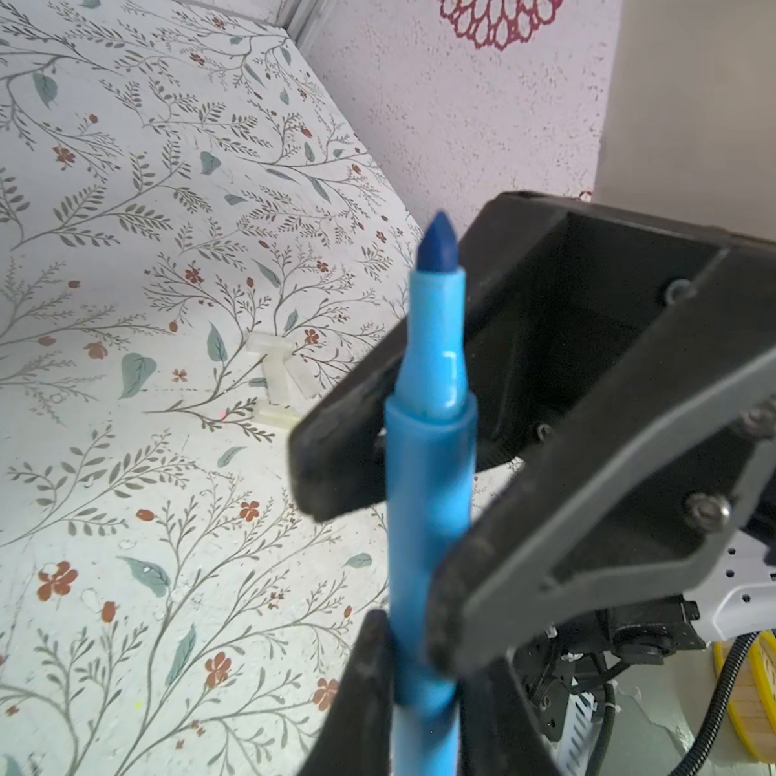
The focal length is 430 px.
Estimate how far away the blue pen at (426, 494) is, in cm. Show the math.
Real size ≈ 1.4 cm
Edge pixels: (387, 494), (472, 494)
Size in pixels = 472 − 387 = 85 px
Depth = focal length × real size / size in pixels = 430 × 1.4 / 85 = 7.1 cm
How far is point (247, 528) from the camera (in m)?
0.285
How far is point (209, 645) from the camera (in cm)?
24.5
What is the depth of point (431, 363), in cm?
6.5
